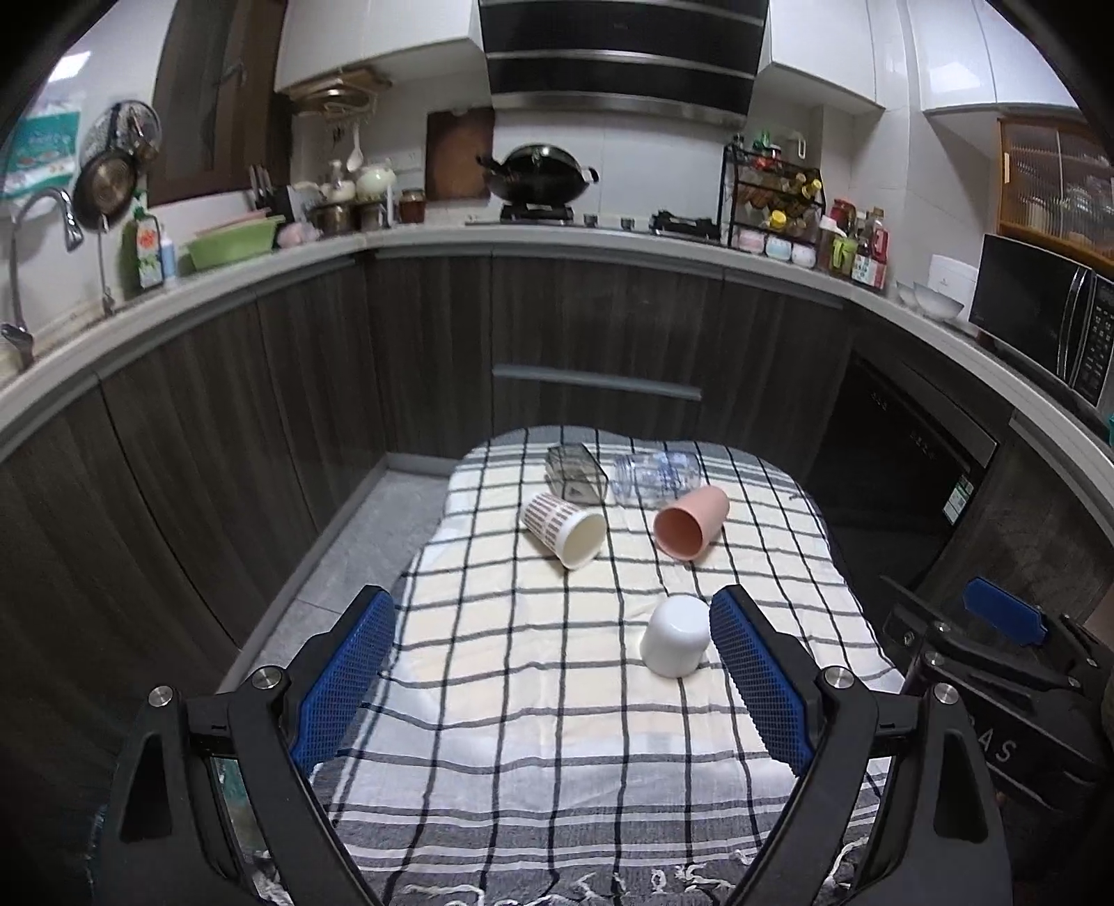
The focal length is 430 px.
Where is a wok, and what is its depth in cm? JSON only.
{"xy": [540, 175], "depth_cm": 98.8}
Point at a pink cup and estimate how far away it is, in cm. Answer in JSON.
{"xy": [690, 523], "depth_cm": 53.7}
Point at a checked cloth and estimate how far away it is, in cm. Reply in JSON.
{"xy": [530, 697], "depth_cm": 36.2}
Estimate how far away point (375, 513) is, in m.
1.282
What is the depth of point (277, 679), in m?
0.066
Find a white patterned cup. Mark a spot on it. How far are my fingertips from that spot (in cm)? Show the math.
Where the fingertips would meet: pixel (552, 584), depth ~ 13.1 cm
White patterned cup: pixel (562, 528), depth ~ 47.9 cm
Forward = object depth - fingertip depth = 47.9 - 13.1 = 34.8 cm
Right of the fingertips ~ 1.2 cm
Down from the fingertips ~ 2.7 cm
Total distance = sqrt(forward**2 + right**2 + down**2) = sqrt(34.8**2 + 1.2**2 + 2.7**2) = 34.9 cm
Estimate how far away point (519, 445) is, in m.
0.735
